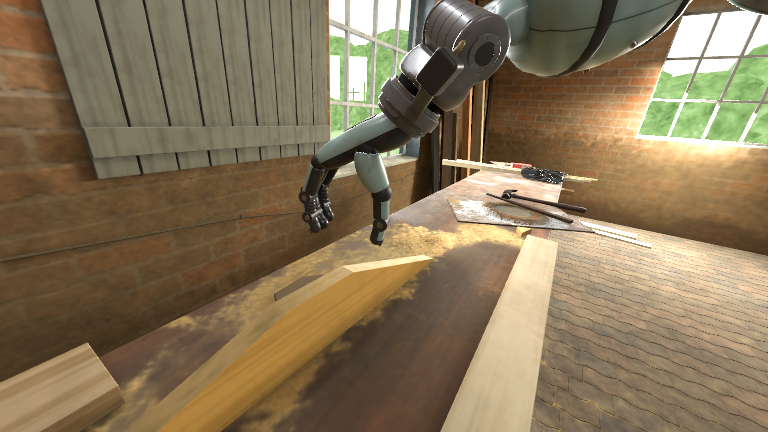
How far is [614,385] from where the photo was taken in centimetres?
125.6

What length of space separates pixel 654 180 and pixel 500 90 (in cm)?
203.3

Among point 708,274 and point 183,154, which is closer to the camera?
point 183,154

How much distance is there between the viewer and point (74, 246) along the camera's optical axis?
762 millimetres

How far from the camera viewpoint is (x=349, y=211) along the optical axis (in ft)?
5.835

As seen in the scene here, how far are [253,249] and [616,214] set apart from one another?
3.991m

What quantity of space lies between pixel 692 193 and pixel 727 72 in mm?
9250

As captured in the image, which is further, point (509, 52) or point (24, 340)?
point (24, 340)

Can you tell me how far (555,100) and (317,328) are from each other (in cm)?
401.2

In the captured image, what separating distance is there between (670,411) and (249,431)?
1727 millimetres

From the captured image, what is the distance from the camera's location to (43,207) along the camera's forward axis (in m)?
0.703

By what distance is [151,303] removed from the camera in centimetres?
96.2

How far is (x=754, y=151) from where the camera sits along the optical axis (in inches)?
101.99

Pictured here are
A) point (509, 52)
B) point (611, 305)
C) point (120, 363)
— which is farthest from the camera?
point (611, 305)

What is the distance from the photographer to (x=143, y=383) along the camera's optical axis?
32.0 cm

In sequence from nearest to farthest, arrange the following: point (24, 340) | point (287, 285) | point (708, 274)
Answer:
point (287, 285)
point (24, 340)
point (708, 274)

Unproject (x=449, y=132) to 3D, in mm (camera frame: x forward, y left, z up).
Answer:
(2592, -625, 797)

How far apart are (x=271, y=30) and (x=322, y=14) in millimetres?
297

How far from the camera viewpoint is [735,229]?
2791 millimetres

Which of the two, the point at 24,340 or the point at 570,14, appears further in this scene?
the point at 24,340

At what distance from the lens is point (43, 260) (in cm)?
72.6

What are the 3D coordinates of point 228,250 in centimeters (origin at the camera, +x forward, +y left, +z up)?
(115.2, 65.9, -14.6)

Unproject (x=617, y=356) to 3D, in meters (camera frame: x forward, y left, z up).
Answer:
(1.415, -1.216, -0.732)
